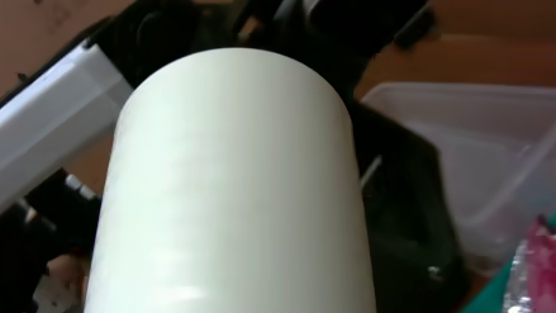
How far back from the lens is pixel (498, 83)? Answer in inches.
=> 28.3
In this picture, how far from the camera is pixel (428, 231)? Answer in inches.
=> 7.3
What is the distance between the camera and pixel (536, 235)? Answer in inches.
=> 17.6
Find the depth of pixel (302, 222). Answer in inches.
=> 3.2
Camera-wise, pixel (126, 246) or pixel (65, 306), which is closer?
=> pixel (126, 246)
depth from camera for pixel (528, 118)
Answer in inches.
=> 21.0
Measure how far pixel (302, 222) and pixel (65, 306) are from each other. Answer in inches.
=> 13.3
